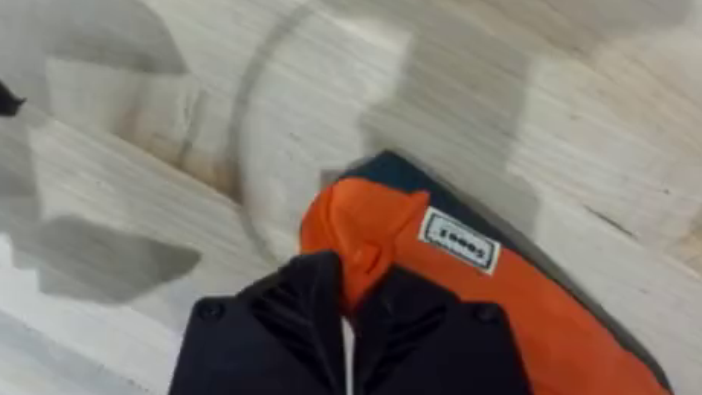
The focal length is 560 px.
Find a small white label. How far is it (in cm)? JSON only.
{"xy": [446, 234], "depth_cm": 24.2}
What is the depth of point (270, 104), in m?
0.284
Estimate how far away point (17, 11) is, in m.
0.281
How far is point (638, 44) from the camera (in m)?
0.258
